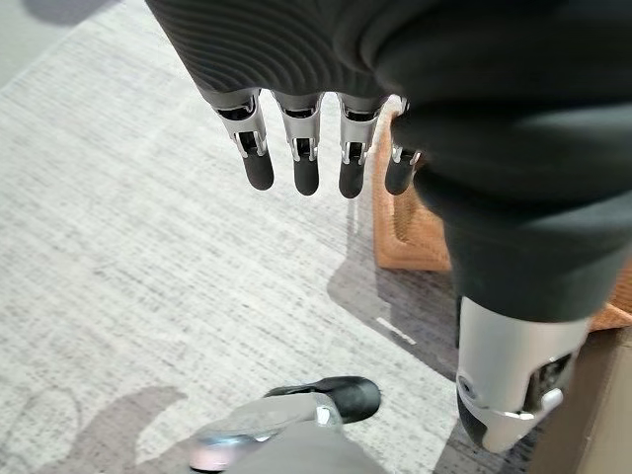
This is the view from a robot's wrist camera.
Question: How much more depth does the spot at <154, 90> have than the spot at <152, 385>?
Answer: 19.4 centimeters.

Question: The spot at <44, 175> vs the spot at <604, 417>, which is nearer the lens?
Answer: The spot at <604, 417>.

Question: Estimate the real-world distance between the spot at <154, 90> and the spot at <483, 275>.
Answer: It's about 82.7 centimeters.

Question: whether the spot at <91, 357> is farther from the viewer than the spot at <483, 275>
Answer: yes

